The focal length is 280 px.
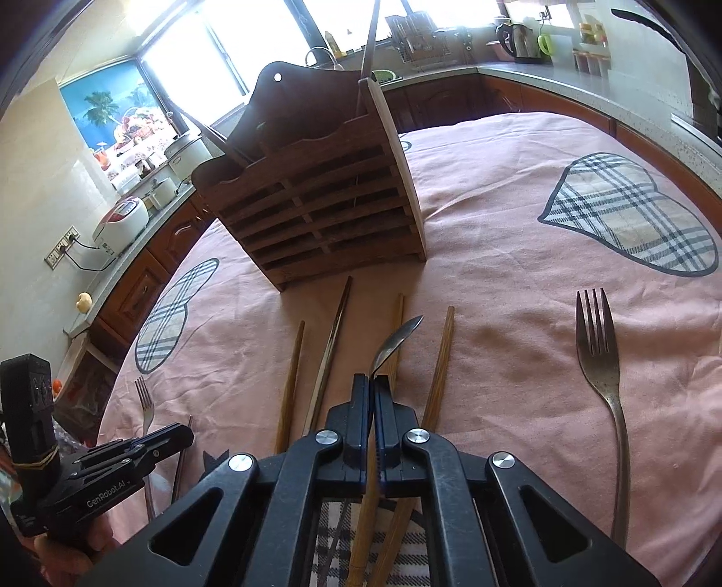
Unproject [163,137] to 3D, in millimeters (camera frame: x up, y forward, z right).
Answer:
(1399, 1471, -1653)

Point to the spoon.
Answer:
[397,341]

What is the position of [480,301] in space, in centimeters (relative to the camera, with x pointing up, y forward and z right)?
(0.5, 16.6, 7.2)

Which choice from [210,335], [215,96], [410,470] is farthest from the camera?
[215,96]

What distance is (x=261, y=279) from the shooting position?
27.9 centimetres

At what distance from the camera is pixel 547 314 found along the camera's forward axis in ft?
0.457

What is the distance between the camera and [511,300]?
15.7 centimetres

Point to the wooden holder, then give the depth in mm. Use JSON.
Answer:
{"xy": [315, 217], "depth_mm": 191}

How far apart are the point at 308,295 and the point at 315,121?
0.477ft

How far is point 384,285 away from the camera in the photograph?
0.207m

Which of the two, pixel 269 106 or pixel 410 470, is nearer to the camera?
pixel 410 470

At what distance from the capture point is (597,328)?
0.383ft

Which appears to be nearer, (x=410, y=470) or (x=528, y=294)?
(x=410, y=470)

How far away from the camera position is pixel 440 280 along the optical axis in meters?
0.190

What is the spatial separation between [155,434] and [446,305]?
0.232 m

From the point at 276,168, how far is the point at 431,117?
1.248 metres

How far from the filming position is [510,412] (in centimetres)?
11.7

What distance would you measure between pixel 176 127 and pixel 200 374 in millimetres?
2584

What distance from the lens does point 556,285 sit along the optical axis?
14.9 cm
